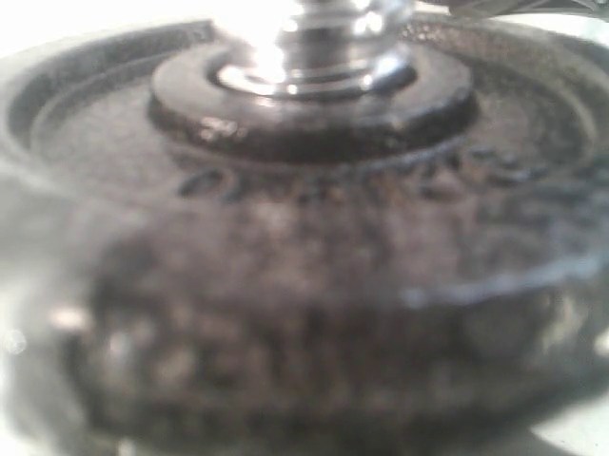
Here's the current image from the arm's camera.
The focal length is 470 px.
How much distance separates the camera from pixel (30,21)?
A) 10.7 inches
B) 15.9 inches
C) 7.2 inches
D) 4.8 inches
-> A
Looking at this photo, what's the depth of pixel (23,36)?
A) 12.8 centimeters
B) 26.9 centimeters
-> B
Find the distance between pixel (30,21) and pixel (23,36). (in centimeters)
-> 1.1 centimeters
